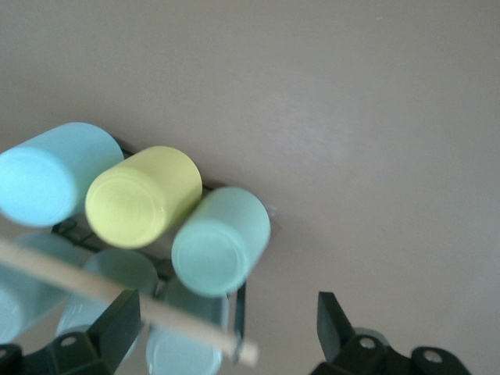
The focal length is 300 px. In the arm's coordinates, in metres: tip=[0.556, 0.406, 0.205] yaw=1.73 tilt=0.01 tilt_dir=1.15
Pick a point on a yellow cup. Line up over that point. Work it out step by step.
Yellow cup: pixel (140, 195)
Where the gripper would land: (235, 262)
Gap right in the picture ~ -0.064 m
Gap up in the picture ~ 0.051 m
Picture right, in the arm's axes = (cos(yaw), sin(yaw)) = (cos(1.73), sin(1.73)) = (-0.159, 0.987)
Picture up, in the arm's axes = (-sin(yaw), cos(yaw)) = (-0.987, -0.159)
Move = gap right * picture right + gap up * picture up = -0.064 * (-0.159, 0.987) + 0.051 * (-0.987, -0.159) = (-0.040, -0.071) m
Goal = tip + move = (0.556, 0.406) + (-0.040, -0.071) = (0.516, 0.335) m
Length of the move = sqrt((-0.040)**2 + (-0.071)**2) = 0.081 m
Lined up before moving (within 0.02 m)? 0.081 >= 0.02, so no
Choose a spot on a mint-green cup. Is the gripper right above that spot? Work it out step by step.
Mint-green cup: pixel (223, 238)
Where the gripper would land: (235, 262)
Gap right in the picture ~ -0.008 m
Gap up in the picture ~ 0.018 m
Picture right, in the arm's axes = (cos(yaw), sin(yaw)) = (cos(1.73), sin(1.73)) = (-0.159, 0.987)
Picture up, in the arm's axes = (-sin(yaw), cos(yaw)) = (-0.987, -0.159)
Move = gap right * picture right + gap up * picture up = -0.008 * (-0.159, 0.987) + 0.018 * (-0.987, -0.159) = (-0.016, -0.011) m
Goal = tip + move = (0.556, 0.406) + (-0.016, -0.011) = (0.540, 0.395) m
Length of the move = sqrt((-0.016)**2 + (-0.011)**2) = 0.019 m
Lined up (within 0.02 m)? 0.019 < 0.02, so yes
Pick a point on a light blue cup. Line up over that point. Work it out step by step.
Light blue cup: pixel (48, 172)
Where the gripper would land: (235, 262)
Gap right in the picture ~ -0.124 m
Gap up in the picture ~ 0.067 m
Picture right, in the arm's axes = (cos(yaw), sin(yaw)) = (cos(1.73), sin(1.73)) = (-0.159, 0.987)
Picture up, in the arm's axes = (-sin(yaw), cos(yaw)) = (-0.987, -0.159)
Move = gap right * picture right + gap up * picture up = -0.124 * (-0.159, 0.987) + 0.067 * (-0.987, -0.159) = (-0.046, -0.133) m
Goal = tip + move = (0.556, 0.406) + (-0.046, -0.133) = (0.510, 0.273) m
Length of the move = sqrt((-0.046)**2 + (-0.133)**2) = 0.141 m
Lined up before moving (within 0.02 m)? 0.141 >= 0.02, so no
